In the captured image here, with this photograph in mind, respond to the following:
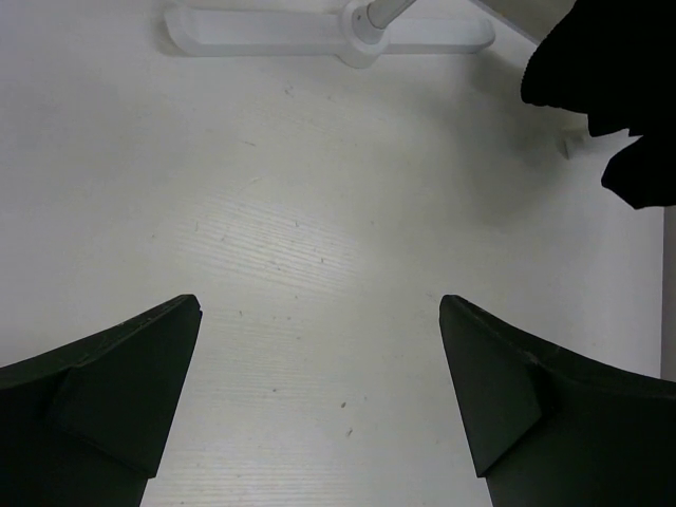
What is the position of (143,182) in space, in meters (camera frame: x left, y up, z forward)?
(0.153, 0.060, 0.318)

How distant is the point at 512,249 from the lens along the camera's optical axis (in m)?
0.505

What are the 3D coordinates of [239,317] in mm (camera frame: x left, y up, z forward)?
(85, -48, 344)

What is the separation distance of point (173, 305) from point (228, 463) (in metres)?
0.256

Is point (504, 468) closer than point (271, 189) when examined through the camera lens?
Yes

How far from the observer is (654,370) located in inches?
25.04

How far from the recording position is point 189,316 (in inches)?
5.44

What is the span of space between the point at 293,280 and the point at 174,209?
0.376 feet

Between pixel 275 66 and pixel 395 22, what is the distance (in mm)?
142

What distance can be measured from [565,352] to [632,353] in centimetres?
66.1

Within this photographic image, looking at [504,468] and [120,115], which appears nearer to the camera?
[504,468]

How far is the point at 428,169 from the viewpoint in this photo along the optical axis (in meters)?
0.452

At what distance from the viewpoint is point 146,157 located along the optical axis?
32.0 cm

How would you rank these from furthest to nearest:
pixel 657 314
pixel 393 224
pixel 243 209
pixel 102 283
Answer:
1. pixel 657 314
2. pixel 393 224
3. pixel 243 209
4. pixel 102 283

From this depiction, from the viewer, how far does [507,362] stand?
9.3 cm

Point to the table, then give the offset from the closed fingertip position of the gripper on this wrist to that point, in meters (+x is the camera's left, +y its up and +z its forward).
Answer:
(317, 211), offset (0.016, 0.060, 0.235)

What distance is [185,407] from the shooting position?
32.0 centimetres

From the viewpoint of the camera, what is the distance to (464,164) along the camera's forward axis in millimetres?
477
